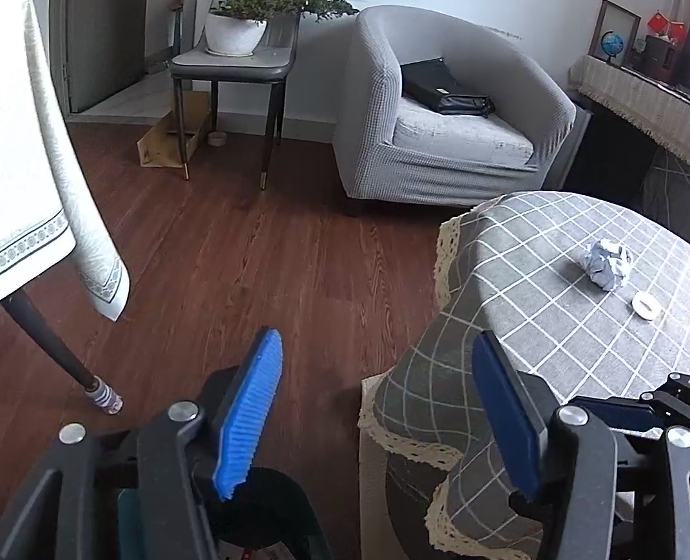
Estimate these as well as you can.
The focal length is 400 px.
Which one's nearer, the surface at (247, 287) or the surface at (163, 535)? Reply in plain English. Answer: I'd say the surface at (163, 535).
Along the viewing direction, how far away is the surface at (557, 440)? Reply in plain English. Answer: That's 7.7 centimetres.
Give a pixel on the checked tablecloth, and its distance along the optical axis in cm. Answer: (603, 356), 25.9 centimetres
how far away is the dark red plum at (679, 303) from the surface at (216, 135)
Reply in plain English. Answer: I don't see the dark red plum anywhere in the frame.
